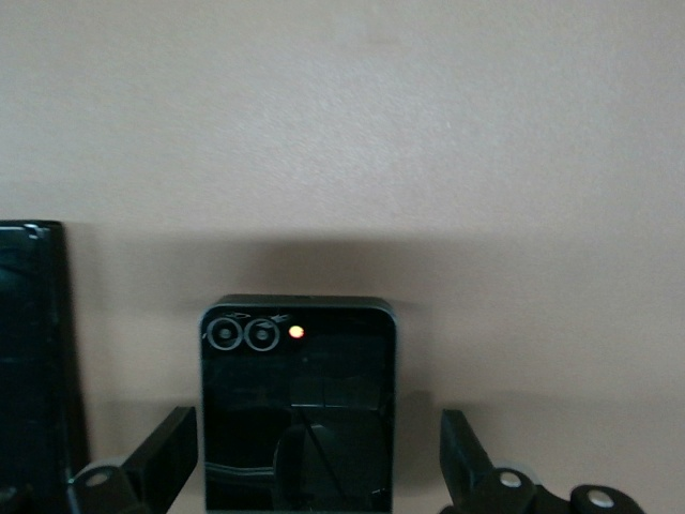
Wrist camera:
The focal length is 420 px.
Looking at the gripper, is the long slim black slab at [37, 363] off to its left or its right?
Going by the photo, left.
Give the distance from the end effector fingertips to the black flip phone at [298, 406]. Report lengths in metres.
My estimate: 0.022 m.
